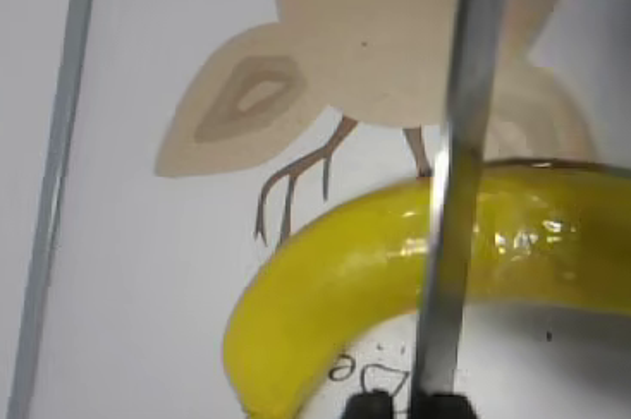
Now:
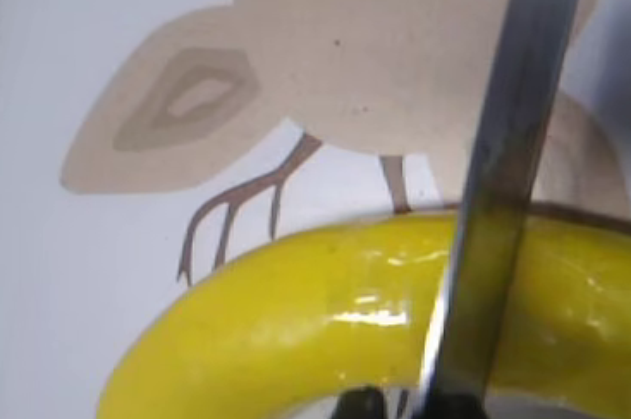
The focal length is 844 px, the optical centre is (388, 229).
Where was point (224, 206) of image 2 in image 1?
[286, 178]
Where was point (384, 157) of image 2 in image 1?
[406, 129]
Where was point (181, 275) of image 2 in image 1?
[257, 235]
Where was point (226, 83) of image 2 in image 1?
[278, 83]
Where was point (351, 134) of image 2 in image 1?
[380, 114]
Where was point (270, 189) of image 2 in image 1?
[321, 161]
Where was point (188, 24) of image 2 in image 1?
[245, 40]
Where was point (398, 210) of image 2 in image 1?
[421, 172]
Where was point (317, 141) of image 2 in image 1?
[353, 121]
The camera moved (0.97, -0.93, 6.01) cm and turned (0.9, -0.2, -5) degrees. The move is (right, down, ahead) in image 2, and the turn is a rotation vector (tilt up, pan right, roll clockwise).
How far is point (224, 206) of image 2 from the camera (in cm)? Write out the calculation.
Same point in image 1: (286, 178)
Lens distortion: small
Without the rotation = (286, 178) rotated by (-0.9, 0.2, 5) degrees = (293, 183)
Shift in x = 293 − 224 = 69 px
Pixels from centre = 293 − 388 = -95 px
Depth = (focal length × move right − pixels from centre × move ahead) ÷ shift = (844 × 0.97 − (-95) × 6.01) ÷ 69 = (818.68 − (-570.95)) ÷ 69 = 1389.63 ÷ 69 = 20.1 cm
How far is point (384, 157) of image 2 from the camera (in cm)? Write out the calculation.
Same point in image 1: (406, 129)
Lens distortion: small
Without the rotation = (406, 129) rotated by (-0.9, 0.2, 5) degrees = (417, 144)
Shift in x = 417 − 384 = 33 px
Pixels from centre = 417 − 388 = 29 px
Depth = (focal length × move right − pixels from centre × move ahead) ÷ shift = (844 × 0.97 − 29 × 6.01) ÷ 33 = (818.68 − 174.29) ÷ 33 = 644.39 ÷ 33 = 19.5 cm
